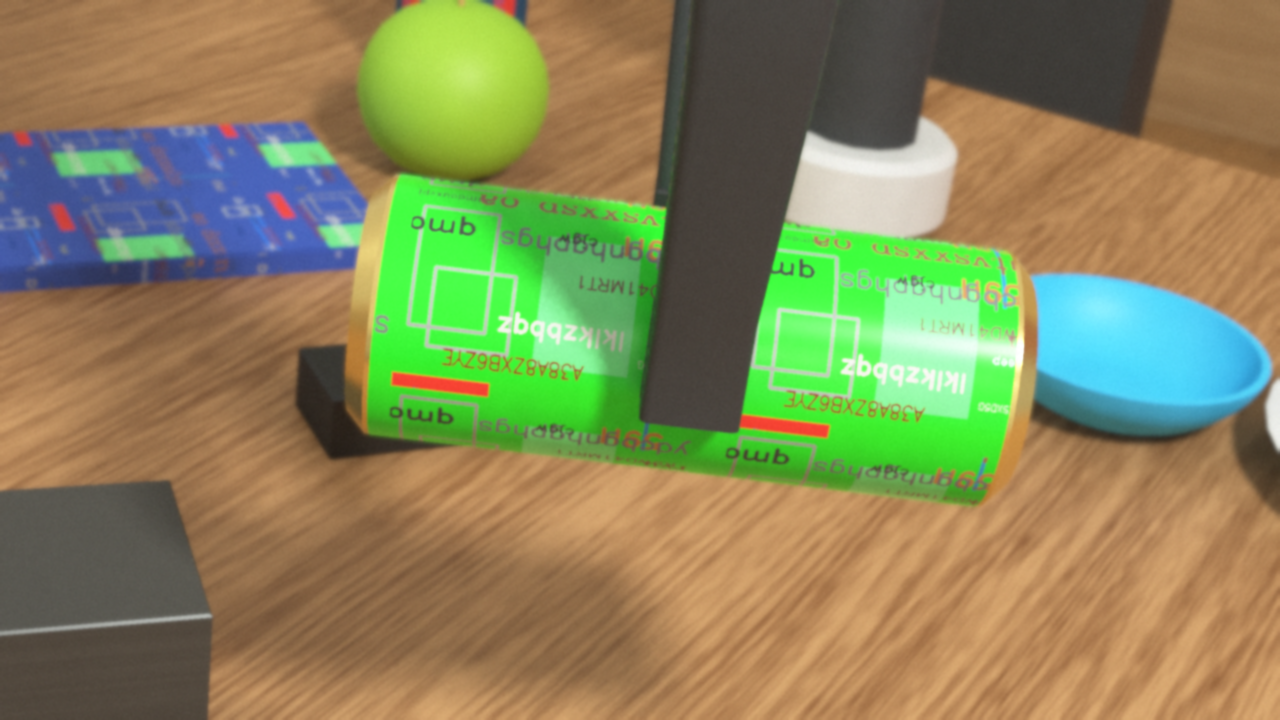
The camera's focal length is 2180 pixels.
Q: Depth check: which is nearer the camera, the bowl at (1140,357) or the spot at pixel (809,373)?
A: spot at pixel (809,373)
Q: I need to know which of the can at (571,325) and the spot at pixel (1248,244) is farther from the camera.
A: spot at pixel (1248,244)
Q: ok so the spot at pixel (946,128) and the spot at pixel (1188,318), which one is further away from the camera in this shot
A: spot at pixel (946,128)
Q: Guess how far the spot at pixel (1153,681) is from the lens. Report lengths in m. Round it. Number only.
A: 0.62
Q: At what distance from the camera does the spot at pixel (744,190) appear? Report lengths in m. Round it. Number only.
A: 0.38
